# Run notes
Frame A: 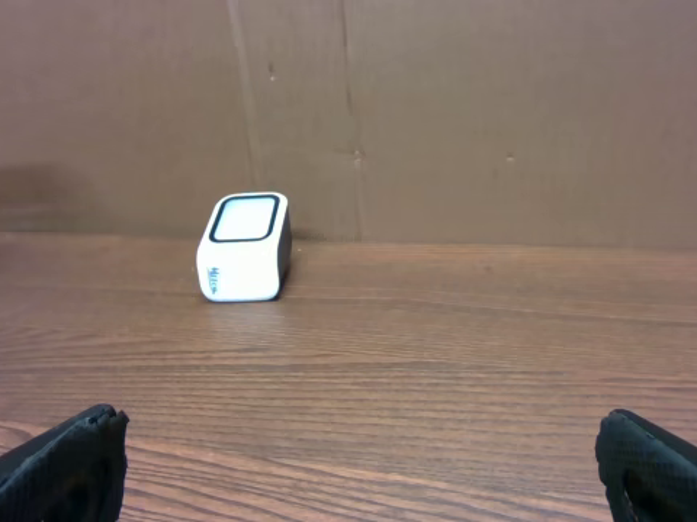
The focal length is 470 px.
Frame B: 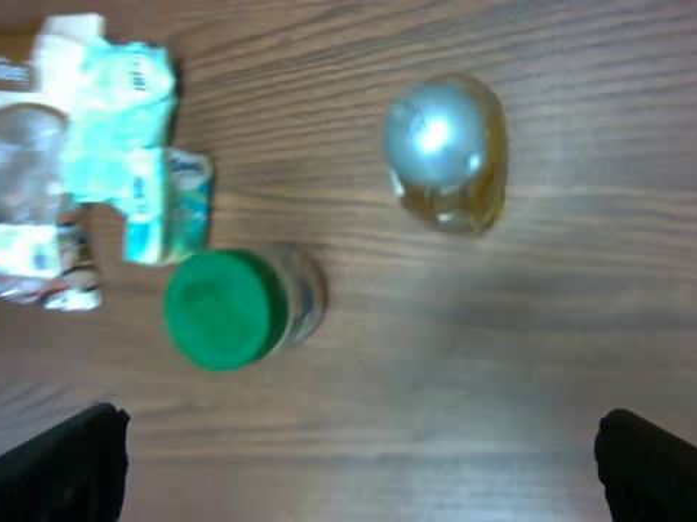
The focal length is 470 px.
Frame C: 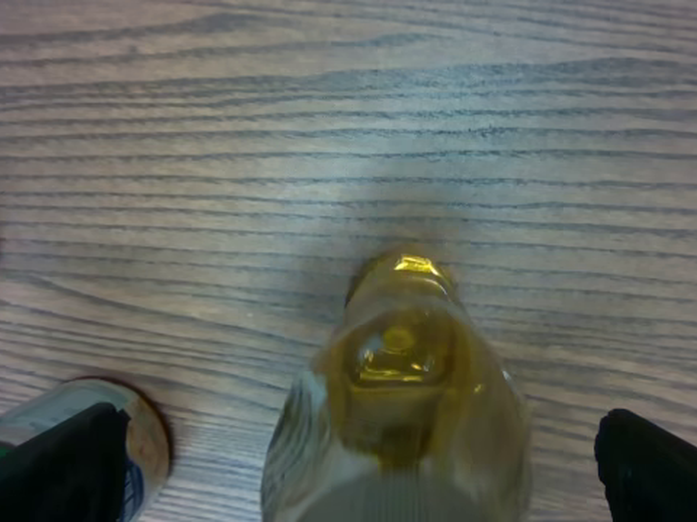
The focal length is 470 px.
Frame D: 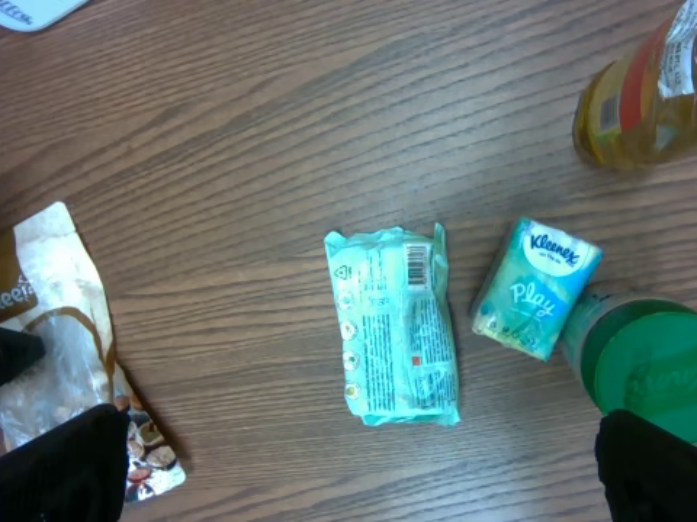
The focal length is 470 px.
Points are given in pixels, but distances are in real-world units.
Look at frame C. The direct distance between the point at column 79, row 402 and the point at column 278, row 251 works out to 9.7 centimeters.
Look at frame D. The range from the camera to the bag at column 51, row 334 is 37.6 centimeters.
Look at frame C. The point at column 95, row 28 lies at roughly 19.9 centimeters from the camera.
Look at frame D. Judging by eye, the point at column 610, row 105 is 21.8 centimeters from the camera.
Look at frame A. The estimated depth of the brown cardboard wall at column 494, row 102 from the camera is 53.9 centimeters.
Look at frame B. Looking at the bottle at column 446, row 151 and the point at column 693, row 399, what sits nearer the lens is the bottle at column 446, row 151.
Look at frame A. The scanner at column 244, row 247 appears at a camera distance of 51.3 centimeters.
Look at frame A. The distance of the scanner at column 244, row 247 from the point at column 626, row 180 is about 44.7 centimeters.
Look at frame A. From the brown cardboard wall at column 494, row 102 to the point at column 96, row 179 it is 59.5 centimeters.
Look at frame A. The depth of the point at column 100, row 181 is 73.9 centimeters.
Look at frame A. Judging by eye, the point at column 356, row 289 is 53.5 centimeters from the camera.
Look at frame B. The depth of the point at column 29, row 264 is 37.0 centimeters.
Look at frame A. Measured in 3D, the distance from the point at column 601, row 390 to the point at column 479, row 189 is 30.4 centimeters.
